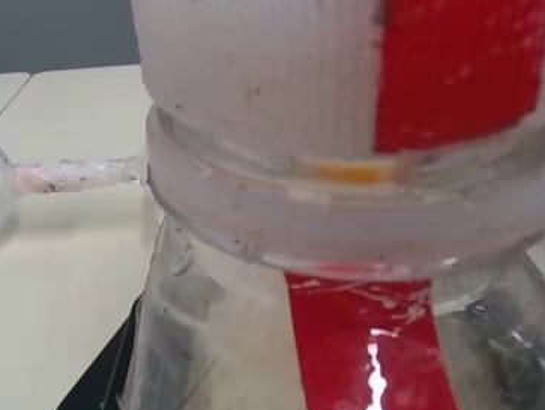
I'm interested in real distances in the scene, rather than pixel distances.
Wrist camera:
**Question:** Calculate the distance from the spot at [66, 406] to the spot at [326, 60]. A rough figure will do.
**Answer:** 5 cm

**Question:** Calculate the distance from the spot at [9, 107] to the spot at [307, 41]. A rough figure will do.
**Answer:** 51 cm

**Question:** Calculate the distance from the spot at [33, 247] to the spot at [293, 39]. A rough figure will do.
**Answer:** 29 cm

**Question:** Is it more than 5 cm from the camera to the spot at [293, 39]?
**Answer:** Yes

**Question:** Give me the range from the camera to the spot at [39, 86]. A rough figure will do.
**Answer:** 56 cm

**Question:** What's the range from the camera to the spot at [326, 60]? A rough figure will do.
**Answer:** 7 cm

